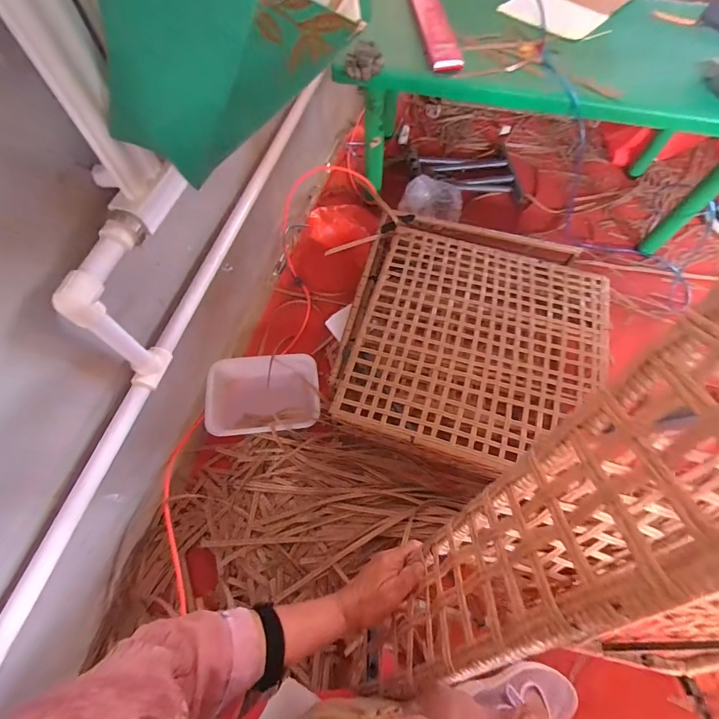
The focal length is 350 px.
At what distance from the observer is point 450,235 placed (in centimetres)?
106.6

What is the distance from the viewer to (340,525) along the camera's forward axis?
780mm

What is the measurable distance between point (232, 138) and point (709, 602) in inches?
35.63

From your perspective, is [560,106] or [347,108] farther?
[347,108]

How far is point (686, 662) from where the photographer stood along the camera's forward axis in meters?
0.614

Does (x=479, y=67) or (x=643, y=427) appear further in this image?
(x=479, y=67)

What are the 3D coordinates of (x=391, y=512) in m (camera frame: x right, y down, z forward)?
(0.072, 0.350, 0.805)

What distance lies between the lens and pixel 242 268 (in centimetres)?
86.8

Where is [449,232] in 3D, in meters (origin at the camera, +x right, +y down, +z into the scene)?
(0.272, -0.384, 1.065)

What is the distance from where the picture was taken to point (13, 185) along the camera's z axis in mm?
437

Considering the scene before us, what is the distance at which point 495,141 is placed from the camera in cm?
143.2

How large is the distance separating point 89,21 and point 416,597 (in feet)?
2.504

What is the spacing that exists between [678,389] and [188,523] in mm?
853

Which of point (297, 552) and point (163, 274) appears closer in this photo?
point (163, 274)

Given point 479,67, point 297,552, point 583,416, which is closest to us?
point 583,416

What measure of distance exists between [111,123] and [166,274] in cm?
27.6

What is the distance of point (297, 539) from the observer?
0.761 meters

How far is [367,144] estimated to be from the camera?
1075 millimetres

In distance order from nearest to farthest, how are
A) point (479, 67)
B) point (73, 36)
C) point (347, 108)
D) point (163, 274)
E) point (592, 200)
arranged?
1. point (73, 36)
2. point (163, 274)
3. point (479, 67)
4. point (592, 200)
5. point (347, 108)

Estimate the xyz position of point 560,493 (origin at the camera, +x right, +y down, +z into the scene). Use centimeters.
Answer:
(15.2, 10.2, 26.7)

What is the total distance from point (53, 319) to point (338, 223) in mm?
802

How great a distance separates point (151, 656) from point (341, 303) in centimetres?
89.5

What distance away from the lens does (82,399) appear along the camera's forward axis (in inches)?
20.90
